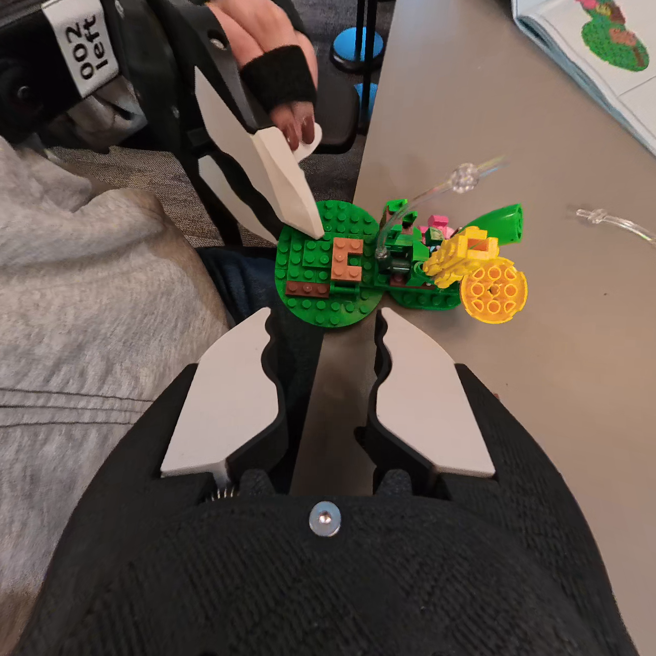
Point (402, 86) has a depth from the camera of 20 centimetres.
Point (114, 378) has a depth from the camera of 14 centimetres.
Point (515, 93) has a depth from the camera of 20 centimetres.
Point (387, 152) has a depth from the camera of 19 centimetres.
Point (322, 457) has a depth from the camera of 14 centimetres.
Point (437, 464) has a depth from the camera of 6 centimetres.
